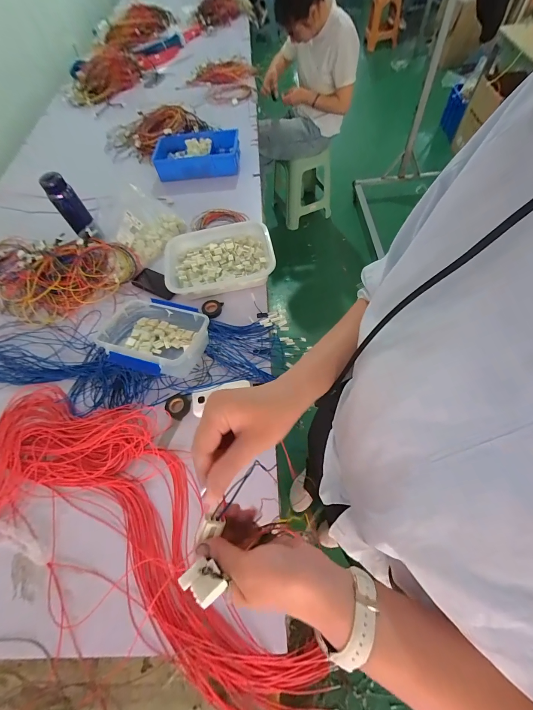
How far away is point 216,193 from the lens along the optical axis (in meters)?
1.137

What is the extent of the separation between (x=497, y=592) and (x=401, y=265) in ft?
0.770

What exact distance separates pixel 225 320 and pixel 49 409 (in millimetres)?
504

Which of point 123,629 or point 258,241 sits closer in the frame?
point 123,629

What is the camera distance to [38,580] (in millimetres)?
581

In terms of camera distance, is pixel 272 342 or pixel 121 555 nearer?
pixel 121 555

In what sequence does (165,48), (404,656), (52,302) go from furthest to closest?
(165,48), (52,302), (404,656)

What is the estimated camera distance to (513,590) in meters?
0.162

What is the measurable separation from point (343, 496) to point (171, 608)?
1.377 ft

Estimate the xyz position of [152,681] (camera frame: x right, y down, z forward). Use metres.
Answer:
(-0.197, 0.567, 0.499)

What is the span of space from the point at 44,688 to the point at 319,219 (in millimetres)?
2252

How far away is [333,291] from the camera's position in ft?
6.120

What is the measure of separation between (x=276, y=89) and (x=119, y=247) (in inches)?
48.12

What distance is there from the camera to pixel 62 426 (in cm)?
69.0

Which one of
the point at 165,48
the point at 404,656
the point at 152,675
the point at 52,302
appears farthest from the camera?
the point at 165,48

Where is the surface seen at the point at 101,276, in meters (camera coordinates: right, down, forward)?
(-0.501, -0.238, 0.875)

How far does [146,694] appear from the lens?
0.491m

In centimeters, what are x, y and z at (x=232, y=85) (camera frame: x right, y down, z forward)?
(-17.6, -138.9, 148.1)

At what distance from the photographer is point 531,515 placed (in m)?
0.158

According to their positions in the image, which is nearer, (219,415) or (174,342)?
(219,415)

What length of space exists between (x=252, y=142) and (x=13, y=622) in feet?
5.290

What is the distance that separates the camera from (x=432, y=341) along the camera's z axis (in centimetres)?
21.7

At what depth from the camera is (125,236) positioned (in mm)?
913
